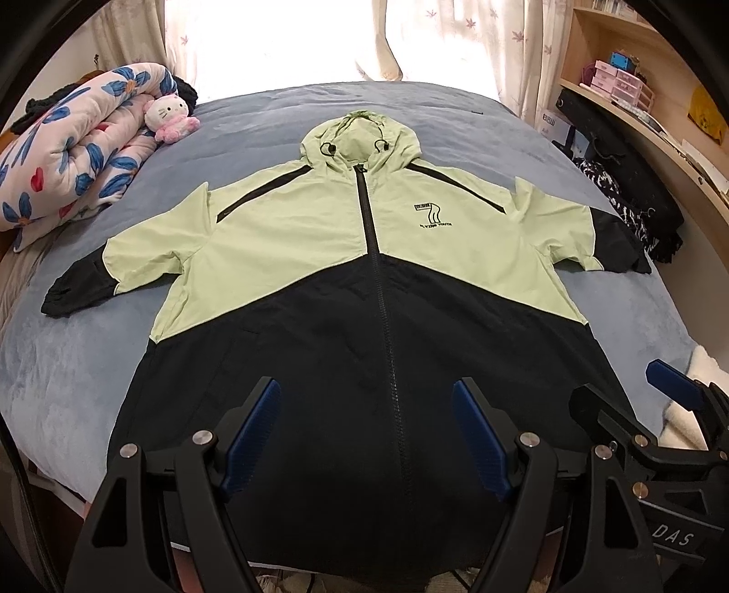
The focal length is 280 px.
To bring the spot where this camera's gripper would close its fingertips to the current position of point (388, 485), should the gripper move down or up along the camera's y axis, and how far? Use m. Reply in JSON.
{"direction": "down", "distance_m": 0.105}

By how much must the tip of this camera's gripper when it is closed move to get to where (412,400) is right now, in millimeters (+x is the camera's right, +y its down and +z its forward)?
(43, 47, 105)

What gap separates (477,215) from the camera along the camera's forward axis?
0.406m

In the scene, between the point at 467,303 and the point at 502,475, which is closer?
the point at 502,475

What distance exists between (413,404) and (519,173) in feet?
1.914

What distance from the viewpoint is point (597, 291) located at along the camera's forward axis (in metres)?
0.329

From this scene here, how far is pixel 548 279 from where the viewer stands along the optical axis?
32.6cm

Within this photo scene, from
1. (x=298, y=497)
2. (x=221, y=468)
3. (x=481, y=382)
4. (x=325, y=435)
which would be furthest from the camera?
(x=481, y=382)

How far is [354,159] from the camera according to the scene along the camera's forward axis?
0.502m

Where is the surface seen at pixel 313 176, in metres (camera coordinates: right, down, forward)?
(-0.089, -0.235, 0.461)

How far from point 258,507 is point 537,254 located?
453mm

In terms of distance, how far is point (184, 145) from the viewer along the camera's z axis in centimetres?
61.6

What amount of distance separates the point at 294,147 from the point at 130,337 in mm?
515

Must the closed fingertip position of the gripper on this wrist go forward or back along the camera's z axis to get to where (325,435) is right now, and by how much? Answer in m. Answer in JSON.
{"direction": "forward", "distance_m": 0.086}

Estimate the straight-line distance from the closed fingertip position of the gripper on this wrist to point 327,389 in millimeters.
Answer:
122

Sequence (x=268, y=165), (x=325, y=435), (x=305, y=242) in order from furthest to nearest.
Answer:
(x=268, y=165) > (x=305, y=242) > (x=325, y=435)

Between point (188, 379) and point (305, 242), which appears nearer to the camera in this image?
point (188, 379)

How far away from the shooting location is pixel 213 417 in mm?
219

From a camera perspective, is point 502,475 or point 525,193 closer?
point 502,475

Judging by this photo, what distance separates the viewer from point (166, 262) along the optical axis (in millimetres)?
321

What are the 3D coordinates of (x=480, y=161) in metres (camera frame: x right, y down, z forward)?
(0.268, -0.332, 0.536)

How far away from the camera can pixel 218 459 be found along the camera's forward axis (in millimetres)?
64

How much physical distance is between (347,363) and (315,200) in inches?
11.30

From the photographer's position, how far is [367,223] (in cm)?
39.0

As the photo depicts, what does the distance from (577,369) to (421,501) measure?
221 mm

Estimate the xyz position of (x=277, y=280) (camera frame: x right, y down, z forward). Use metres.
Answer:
(-0.102, -0.033, 0.321)

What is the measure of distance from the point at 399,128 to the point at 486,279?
1.510 ft
